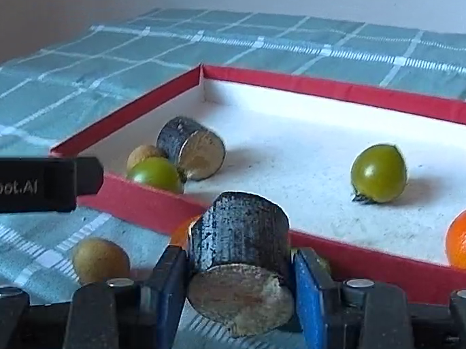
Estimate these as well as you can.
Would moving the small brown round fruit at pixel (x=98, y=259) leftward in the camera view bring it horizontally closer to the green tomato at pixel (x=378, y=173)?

No.

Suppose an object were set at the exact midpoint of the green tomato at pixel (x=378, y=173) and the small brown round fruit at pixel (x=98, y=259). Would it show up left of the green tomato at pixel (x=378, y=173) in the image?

Yes.

